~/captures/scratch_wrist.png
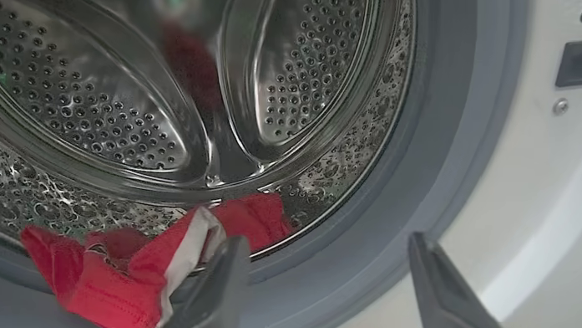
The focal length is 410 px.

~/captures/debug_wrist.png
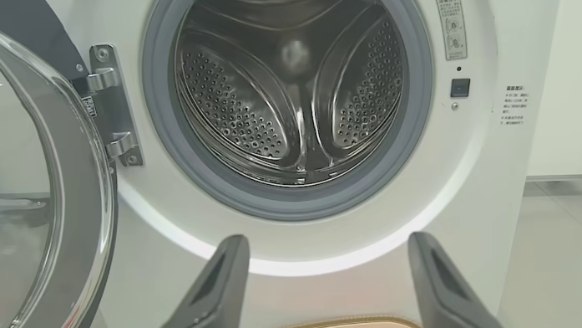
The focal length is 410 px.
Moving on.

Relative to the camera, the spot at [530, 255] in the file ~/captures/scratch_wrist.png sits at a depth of 7.3 inches.
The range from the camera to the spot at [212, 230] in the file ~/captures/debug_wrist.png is 19.0 inches.
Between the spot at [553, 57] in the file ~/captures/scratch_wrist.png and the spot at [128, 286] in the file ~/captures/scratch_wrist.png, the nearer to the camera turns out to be the spot at [553, 57] in the file ~/captures/scratch_wrist.png.
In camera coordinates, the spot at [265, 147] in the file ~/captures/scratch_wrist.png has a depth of 20.2 inches.
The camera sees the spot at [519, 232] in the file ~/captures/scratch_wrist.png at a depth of 7.2 inches.
